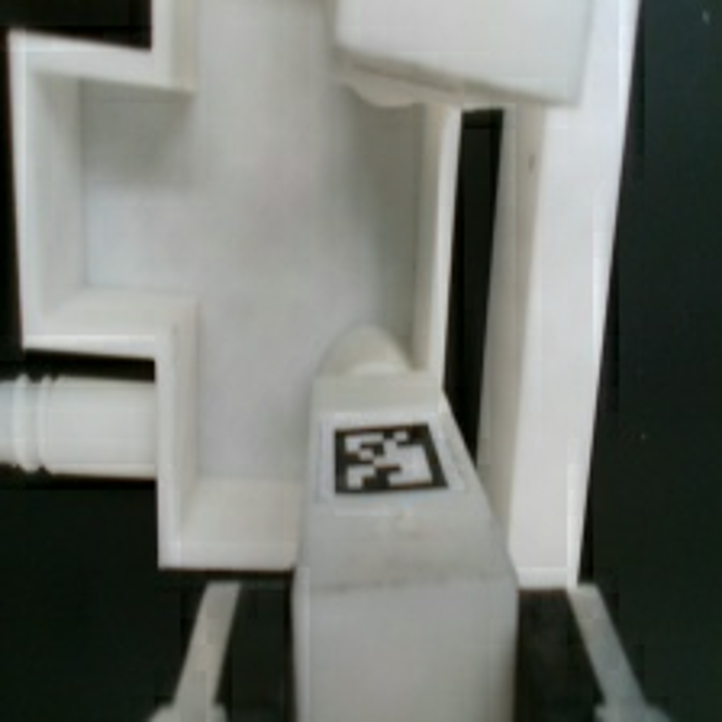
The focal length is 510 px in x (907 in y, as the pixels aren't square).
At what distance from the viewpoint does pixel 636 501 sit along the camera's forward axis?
0.568 ft

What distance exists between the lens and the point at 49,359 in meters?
0.149

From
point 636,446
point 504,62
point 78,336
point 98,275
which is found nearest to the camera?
point 504,62

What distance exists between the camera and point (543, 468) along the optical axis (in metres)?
0.138

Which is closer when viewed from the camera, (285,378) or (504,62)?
(504,62)

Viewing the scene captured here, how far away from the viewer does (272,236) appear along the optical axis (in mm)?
149

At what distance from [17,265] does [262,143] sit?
2.86 inches

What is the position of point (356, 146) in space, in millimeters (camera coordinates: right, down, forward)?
(-3, -34, 148)

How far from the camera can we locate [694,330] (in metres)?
0.166

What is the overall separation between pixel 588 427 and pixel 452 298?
0.044 m

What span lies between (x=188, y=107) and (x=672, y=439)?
0.538 ft

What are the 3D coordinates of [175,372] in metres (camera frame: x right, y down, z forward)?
(-0.049, 0.003, 0.130)

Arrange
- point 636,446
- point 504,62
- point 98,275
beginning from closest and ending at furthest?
1. point 504,62
2. point 98,275
3. point 636,446

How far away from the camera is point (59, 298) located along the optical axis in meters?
0.132

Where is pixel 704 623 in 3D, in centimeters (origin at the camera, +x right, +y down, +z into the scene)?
(12.1, 5.4, 18.2)

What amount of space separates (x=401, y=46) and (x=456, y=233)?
0.098 m

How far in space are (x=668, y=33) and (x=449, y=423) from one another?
11.2cm

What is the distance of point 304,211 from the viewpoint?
14.9 centimetres

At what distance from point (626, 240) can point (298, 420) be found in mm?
108

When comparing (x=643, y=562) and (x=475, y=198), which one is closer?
(x=475, y=198)

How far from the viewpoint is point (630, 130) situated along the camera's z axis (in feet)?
0.510

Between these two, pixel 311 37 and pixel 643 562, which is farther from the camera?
pixel 643 562

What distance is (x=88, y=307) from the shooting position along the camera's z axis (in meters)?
0.135
